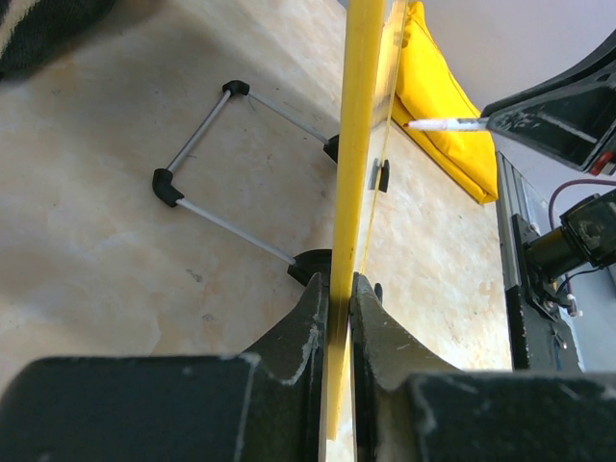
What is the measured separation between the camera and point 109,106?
0.269 m

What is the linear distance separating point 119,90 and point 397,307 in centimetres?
25.8

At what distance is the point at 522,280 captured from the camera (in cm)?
52.0

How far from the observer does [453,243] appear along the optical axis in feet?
1.545

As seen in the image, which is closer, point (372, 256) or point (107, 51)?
point (107, 51)

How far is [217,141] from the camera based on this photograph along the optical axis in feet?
1.028

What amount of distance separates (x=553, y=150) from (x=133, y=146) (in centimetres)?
29.9

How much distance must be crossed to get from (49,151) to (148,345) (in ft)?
0.378

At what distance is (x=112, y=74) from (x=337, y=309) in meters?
0.245

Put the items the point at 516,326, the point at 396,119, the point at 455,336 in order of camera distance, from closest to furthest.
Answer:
the point at 455,336, the point at 516,326, the point at 396,119

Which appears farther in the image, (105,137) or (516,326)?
(516,326)

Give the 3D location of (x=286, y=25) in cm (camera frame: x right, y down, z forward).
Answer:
(-2.5, -24.5, 49.7)

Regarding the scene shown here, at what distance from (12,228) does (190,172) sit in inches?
4.25

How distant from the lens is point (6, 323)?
0.579 feet

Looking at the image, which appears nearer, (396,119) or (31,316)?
(31,316)

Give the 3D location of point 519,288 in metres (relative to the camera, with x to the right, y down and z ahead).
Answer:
(0.265, 0.072, 0.501)

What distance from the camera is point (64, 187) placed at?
223 mm

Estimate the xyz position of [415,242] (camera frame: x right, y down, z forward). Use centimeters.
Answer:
(11.0, 1.1, 41.9)

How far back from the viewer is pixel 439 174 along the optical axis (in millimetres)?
556

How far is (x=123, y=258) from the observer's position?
0.222 metres

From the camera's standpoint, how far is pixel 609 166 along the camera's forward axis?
286 millimetres

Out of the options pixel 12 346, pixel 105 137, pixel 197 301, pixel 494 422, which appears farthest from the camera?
pixel 105 137

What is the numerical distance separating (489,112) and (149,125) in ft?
0.798
